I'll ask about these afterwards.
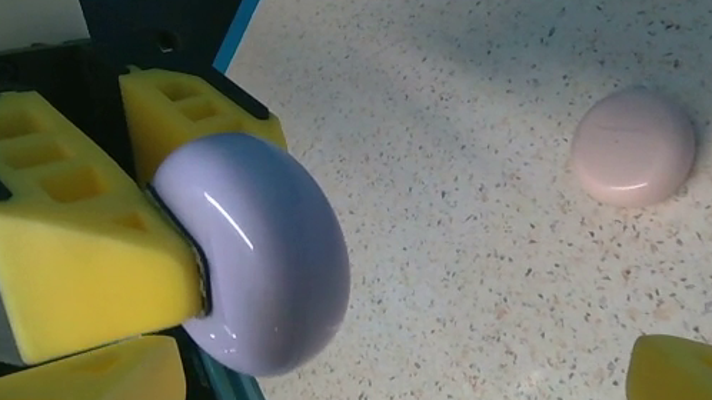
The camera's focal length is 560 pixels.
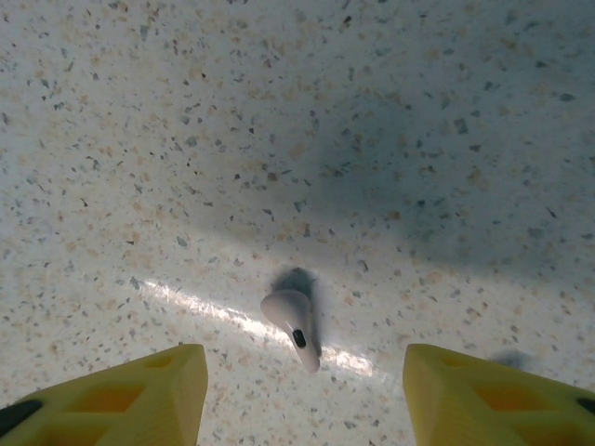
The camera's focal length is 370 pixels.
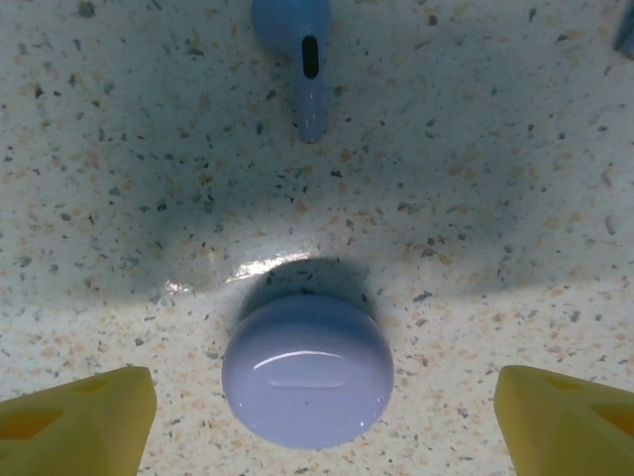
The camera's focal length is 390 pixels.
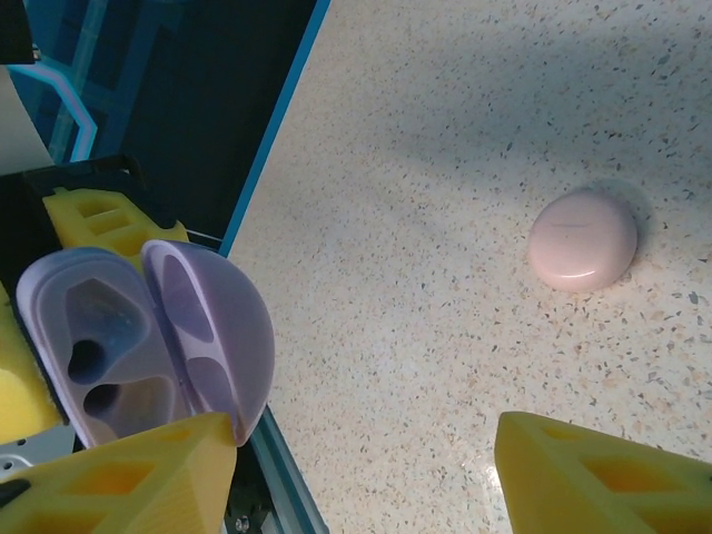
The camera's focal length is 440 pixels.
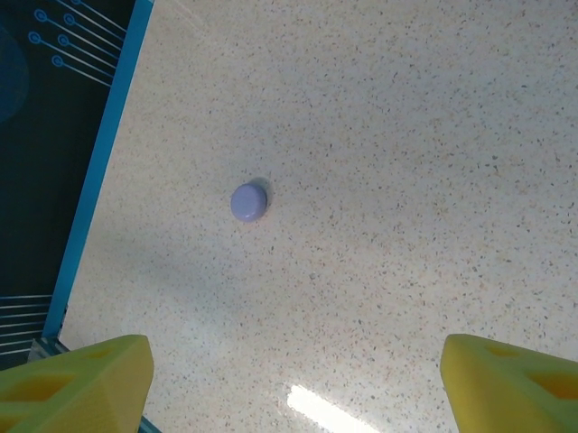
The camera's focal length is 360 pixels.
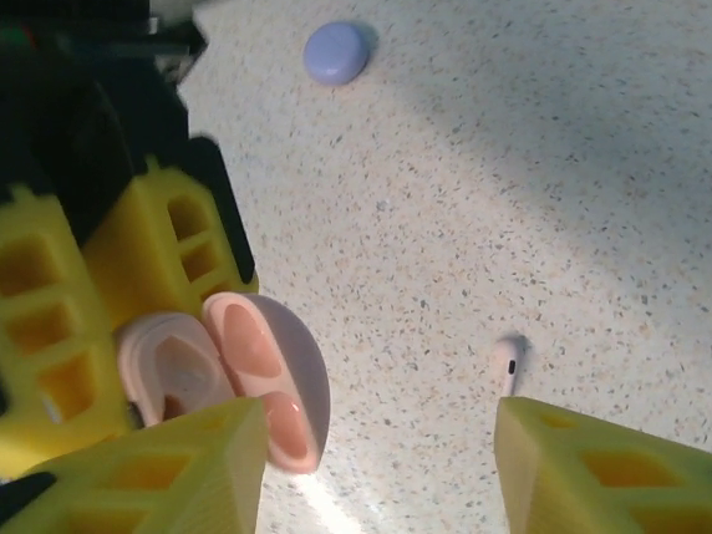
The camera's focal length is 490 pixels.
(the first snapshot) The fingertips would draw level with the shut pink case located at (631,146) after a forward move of 132 mm.
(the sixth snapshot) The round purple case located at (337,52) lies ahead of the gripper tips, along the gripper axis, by 307 mm.
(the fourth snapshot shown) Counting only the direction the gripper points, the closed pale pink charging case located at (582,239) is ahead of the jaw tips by 117 mm.
